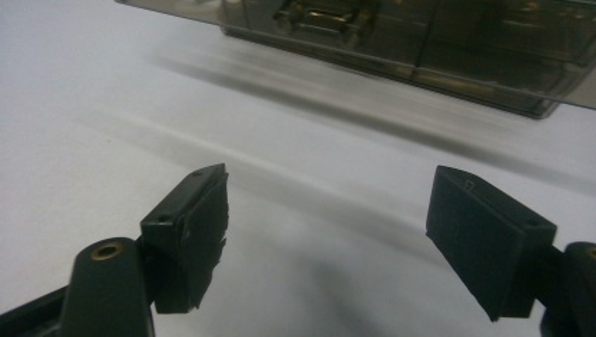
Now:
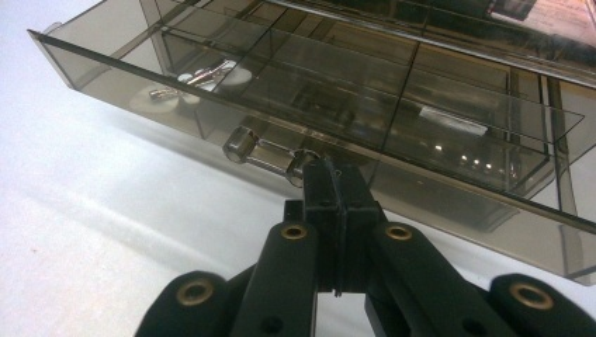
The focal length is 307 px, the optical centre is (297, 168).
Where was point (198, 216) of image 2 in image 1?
[236, 131]
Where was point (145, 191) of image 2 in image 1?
[186, 113]
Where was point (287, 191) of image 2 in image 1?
[319, 110]
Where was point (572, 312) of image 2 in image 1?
on the gripper
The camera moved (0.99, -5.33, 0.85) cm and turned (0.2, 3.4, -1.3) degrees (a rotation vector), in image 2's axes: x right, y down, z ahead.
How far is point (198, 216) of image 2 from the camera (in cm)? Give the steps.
Match in image 1: (236, 131)
Lens distortion: small
With the camera's turn undone = (236, 131) rotated by (-0.2, -3.4, 1.3) degrees = (218, 130)
Shift in y = 130 - 216 = -86 px
Pixels from centre = 130 - 168 = -38 px
Depth = (focal length × move down - pixels from centre × move ahead) / shift = (307 × (-5.33) - (-38) × 0.85) / (-86) = (-1636.31 - (-32.3)) / (-86) = -1604.01 / (-86) = 18.7 cm
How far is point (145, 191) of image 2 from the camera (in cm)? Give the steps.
Match in image 1: (186, 113)
Lens distortion: small
With the camera's turn undone = (186, 113) rotated by (-0.2, -3.4, 1.3) degrees = (166, 110)
Shift in y = 110 - 191 = -81 px
Pixels from centre = 110 - 168 = -58 px
Depth = (focal length × move down - pixels from centre × move ahead) / shift = (307 × (-5.33) - (-58) × 0.85) / (-81) = (-1636.31 - (-49.3)) / (-81) = -1587.01 / (-81) = 19.6 cm
